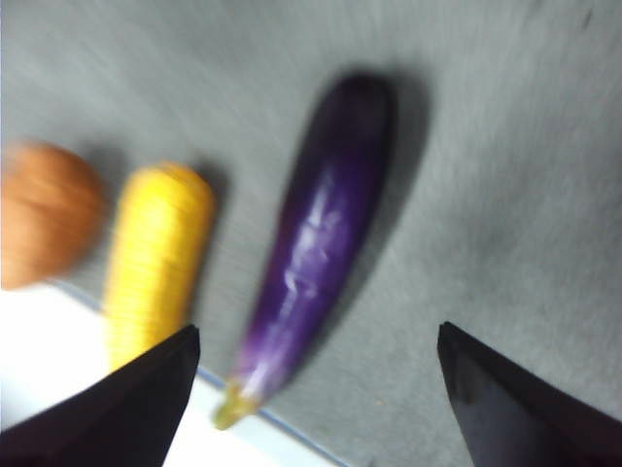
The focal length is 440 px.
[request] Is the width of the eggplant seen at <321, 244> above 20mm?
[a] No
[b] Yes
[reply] [b] Yes
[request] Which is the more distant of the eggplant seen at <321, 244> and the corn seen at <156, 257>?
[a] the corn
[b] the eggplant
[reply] [a] the corn
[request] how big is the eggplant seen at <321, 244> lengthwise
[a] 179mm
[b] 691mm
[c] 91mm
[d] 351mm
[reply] [a] 179mm
